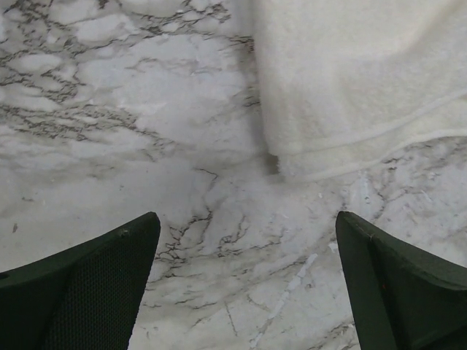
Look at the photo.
**fingertips to the cream-white fluffy towel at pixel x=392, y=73, forward component along the gripper's axis only?
(1) 21 cm (2) 10 cm**
2

**Left/right offset of the cream-white fluffy towel with respect to the end effector?
(1) left: 9 cm (2) right: 9 cm**
2

